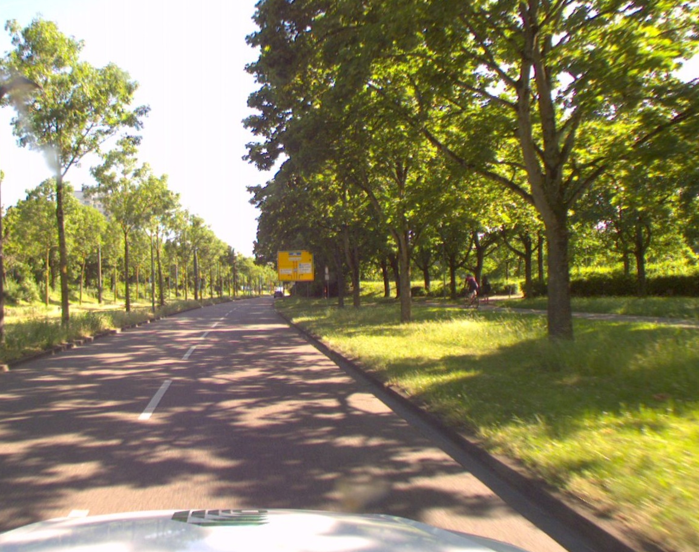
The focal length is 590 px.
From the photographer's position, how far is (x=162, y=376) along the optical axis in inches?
387

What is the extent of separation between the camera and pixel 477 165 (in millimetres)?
12505

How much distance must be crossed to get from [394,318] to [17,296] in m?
48.7

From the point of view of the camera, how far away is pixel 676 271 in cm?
3921

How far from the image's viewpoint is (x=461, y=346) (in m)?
13.3

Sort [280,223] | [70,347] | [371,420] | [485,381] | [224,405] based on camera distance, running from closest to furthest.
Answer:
[371,420] → [224,405] → [485,381] → [70,347] → [280,223]

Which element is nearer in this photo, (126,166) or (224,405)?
(224,405)

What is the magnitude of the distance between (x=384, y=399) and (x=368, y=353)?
11.3 feet

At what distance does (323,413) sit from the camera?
7.30 meters

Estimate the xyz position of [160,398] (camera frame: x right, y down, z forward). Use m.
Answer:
(-2.65, 1.69, 7.76)

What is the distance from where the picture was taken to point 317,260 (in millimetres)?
62739

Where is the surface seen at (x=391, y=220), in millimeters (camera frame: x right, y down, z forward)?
(1196, -1859, 21091)

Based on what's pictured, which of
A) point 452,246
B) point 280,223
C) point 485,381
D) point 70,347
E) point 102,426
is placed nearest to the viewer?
point 102,426

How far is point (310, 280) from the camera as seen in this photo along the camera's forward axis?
62.8 meters

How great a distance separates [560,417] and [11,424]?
19.0 feet

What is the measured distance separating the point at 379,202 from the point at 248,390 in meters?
15.8

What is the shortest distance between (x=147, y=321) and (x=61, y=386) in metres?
18.9

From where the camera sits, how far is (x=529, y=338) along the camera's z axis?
543 inches

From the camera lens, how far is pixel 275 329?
71.9 feet

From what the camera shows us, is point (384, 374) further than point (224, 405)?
Yes

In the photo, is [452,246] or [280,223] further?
[452,246]

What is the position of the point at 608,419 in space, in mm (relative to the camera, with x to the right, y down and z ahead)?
(2291, 1332, 6180)

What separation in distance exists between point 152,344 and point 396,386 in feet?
31.0
